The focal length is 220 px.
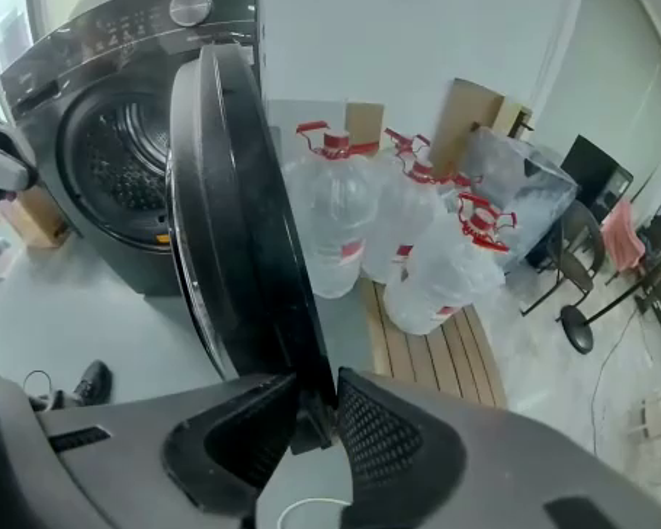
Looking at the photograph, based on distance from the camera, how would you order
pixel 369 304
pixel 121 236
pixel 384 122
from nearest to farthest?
1. pixel 121 236
2. pixel 369 304
3. pixel 384 122

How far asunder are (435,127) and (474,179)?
15.04 inches

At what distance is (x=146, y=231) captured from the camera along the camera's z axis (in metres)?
0.52

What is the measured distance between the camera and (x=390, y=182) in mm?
692

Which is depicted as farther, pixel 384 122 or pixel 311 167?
pixel 384 122

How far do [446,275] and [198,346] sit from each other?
85.7 centimetres

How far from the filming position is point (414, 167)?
2.215ft

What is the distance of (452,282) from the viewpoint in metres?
0.57

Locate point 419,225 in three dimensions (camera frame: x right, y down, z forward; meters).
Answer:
(0.306, -0.131, 0.724)

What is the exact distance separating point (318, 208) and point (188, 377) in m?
0.71

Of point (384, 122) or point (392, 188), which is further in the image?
point (384, 122)

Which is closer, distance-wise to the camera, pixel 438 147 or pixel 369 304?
pixel 369 304

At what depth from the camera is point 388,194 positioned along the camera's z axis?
705 mm

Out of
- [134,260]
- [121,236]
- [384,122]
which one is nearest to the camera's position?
[121,236]

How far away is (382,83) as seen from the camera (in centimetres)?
90.6

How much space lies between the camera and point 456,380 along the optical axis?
799 mm

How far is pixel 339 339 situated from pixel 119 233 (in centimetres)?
79.1

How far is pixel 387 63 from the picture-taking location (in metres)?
0.82

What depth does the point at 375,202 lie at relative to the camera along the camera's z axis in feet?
1.97

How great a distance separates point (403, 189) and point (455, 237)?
0.24m

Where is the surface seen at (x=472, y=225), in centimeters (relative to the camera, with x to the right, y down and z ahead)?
(38.4, -10.1, 53.2)

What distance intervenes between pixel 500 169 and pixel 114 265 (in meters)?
1.72

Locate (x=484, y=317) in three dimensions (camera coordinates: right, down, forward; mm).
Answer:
(934, 324, 1173)
